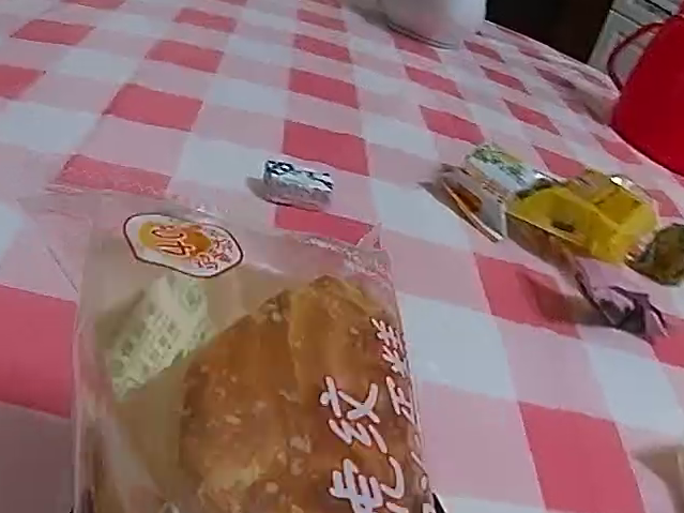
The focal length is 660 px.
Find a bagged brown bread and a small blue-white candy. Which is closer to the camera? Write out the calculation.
Bagged brown bread: pixel (257, 507), depth ~ 9.6 cm
Small blue-white candy: pixel (300, 182), depth ~ 34.6 cm
Comparison: 9.6 < 34.6
Answer: bagged brown bread
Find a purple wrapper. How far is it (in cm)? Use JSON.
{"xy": [621, 307], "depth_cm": 33.0}
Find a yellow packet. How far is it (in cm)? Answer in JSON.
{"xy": [583, 222], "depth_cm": 35.9}
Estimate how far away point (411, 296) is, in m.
0.313
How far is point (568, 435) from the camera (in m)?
0.263
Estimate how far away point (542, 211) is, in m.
0.373
